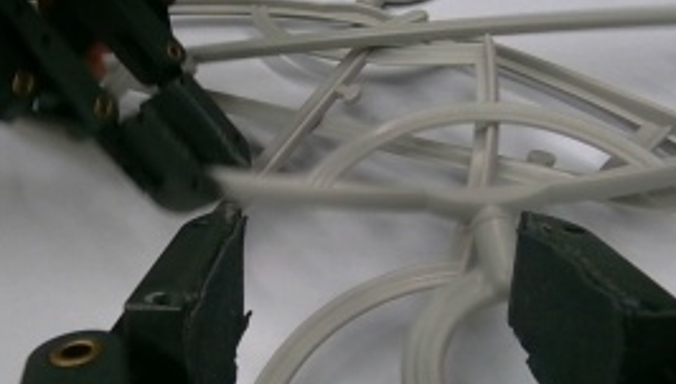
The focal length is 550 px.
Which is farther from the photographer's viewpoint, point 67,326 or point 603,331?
point 67,326

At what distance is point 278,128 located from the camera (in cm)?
25.9

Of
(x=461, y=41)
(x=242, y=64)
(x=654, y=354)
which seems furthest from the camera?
(x=242, y=64)

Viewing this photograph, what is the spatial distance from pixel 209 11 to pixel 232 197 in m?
0.176

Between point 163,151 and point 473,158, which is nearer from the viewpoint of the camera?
point 163,151

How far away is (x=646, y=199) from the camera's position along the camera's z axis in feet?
0.644

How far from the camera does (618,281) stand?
0.076m

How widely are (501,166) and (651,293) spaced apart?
13.5 centimetres

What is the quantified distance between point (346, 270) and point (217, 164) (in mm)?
64

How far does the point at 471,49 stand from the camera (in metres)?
0.245

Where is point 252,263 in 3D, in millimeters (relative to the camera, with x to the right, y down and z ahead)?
(-34, 29, 220)

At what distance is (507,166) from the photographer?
0.205m

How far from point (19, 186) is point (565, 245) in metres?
0.258

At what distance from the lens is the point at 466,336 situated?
0.627 feet

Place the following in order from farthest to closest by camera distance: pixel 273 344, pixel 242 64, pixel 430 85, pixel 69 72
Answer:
pixel 242 64
pixel 430 85
pixel 273 344
pixel 69 72

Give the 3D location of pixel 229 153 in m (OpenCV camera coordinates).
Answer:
(-0.038, -0.013, 0.193)

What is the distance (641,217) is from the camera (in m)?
0.216

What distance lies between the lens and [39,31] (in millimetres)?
163

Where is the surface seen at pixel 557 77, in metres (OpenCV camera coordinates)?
(0.101, -0.052, 0.258)

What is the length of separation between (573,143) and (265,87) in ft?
0.495

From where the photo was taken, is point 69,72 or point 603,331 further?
point 69,72

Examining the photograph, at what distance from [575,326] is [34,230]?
236mm

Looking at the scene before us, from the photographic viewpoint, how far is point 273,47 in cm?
26.8
